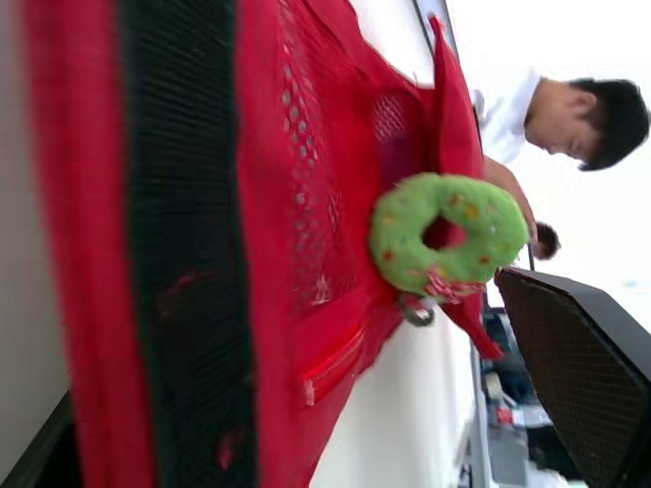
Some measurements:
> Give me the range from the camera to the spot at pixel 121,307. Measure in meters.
Approx. 0.066 m
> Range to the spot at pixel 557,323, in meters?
Approx. 0.075 m
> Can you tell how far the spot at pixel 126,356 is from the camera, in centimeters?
Approx. 6.7 cm
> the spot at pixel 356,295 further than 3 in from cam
Yes
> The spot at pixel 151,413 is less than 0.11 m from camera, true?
Yes
